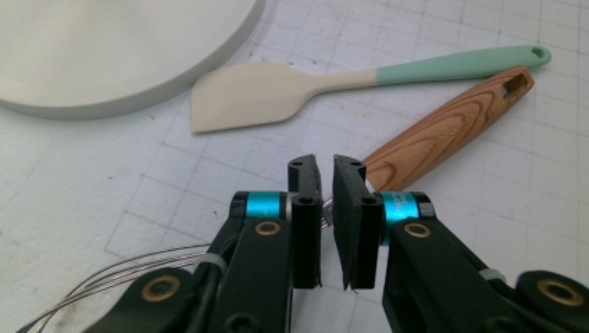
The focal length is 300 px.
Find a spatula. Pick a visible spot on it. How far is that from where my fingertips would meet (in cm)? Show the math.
Where the fingertips would meet: at (322, 182), depth: about 11.2 cm
Spatula: at (299, 86), depth: about 16.9 cm
Ahead = object depth - fingertip depth = 16.9 - 11.2 = 5.7 cm
Right of the fingertips: about -0.8 cm
Down from the fingertips: about -5.1 cm
Total distance = sqrt(ahead^2 + right^2 + down^2) = sqrt(5.7^2 + (-0.8)^2 + (-5.1)^2) = 7.7 cm
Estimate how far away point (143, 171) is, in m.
0.154
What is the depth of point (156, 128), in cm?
16.3
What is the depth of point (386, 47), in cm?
18.3
